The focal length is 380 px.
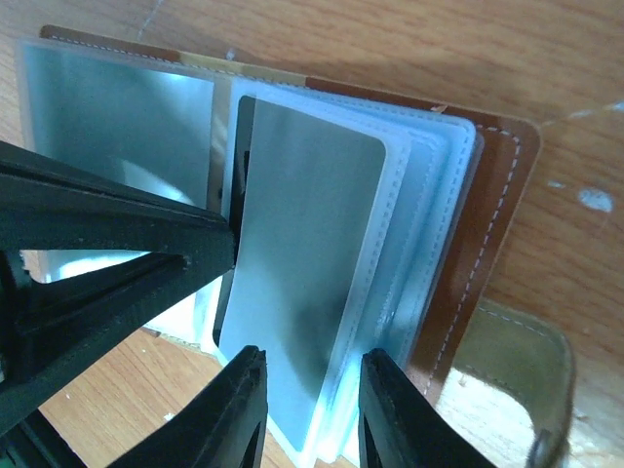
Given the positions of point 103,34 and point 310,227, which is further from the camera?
point 103,34

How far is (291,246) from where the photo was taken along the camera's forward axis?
0.103m

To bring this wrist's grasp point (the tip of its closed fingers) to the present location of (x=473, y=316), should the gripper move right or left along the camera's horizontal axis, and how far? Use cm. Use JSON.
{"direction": "right", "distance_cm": 3.9}

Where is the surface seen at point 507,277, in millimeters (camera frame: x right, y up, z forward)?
(46, -11, 89)

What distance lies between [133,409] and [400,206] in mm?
179

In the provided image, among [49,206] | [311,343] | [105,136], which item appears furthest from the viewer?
[105,136]

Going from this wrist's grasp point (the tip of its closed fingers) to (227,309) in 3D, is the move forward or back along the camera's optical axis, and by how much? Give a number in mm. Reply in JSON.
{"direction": "forward", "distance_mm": 30}

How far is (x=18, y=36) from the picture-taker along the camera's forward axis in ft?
0.565

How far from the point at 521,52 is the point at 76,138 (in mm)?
141

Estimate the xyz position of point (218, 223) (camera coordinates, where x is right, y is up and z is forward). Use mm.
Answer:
(-28, 3, 115)

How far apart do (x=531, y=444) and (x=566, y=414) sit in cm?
1.2

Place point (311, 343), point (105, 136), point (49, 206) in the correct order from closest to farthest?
point (49, 206), point (311, 343), point (105, 136)

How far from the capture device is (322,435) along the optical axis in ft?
0.352

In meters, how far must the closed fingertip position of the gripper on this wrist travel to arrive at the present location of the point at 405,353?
0.023

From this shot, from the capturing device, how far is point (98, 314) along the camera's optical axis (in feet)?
0.333

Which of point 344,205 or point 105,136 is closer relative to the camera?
point 344,205

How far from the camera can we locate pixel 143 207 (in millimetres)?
100

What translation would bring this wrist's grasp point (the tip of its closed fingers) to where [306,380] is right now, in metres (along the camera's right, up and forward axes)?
(-0.003, -0.008, 0.010)

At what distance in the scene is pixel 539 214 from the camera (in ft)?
0.272

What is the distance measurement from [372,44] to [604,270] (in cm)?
7.3

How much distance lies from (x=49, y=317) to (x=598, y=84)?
140 mm

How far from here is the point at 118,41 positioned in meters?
0.139

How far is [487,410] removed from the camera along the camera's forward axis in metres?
0.098

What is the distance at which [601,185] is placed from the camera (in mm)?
76

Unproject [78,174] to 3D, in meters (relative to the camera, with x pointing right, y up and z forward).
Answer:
(-0.062, 0.016, 0.101)

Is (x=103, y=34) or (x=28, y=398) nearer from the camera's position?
(x=28, y=398)

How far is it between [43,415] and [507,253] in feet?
0.986
